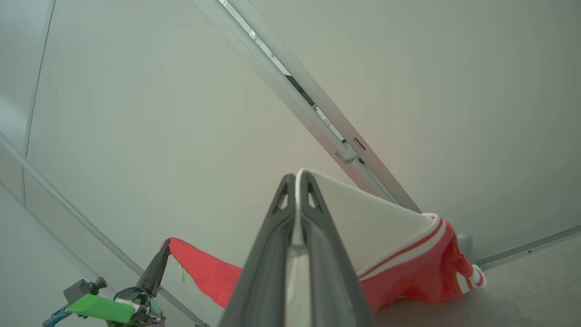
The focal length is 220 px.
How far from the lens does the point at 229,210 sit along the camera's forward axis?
0.662 metres

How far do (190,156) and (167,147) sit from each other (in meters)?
0.077

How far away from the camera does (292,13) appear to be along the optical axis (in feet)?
1.395

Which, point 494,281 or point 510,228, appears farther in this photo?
point 510,228

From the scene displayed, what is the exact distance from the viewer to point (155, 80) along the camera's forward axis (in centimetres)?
55.6

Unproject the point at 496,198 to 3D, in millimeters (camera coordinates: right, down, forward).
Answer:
(422, 71, 444)

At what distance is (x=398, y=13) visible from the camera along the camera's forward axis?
376 millimetres

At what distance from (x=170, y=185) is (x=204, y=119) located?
0.268 m

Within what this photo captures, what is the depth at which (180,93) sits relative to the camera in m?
0.553

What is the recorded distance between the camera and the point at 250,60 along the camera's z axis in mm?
477

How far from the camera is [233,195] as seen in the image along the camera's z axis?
2.083 feet

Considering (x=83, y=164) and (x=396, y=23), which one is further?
(x=83, y=164)

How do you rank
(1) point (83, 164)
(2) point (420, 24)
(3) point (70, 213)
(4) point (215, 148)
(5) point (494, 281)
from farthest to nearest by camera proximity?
(3) point (70, 213)
(1) point (83, 164)
(4) point (215, 148)
(2) point (420, 24)
(5) point (494, 281)

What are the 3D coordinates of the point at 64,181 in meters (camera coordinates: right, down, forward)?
(-0.896, 0.073, 0.855)

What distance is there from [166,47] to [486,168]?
0.734 metres

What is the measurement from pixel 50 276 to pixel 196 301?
0.520 metres

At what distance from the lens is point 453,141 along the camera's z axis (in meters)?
0.429
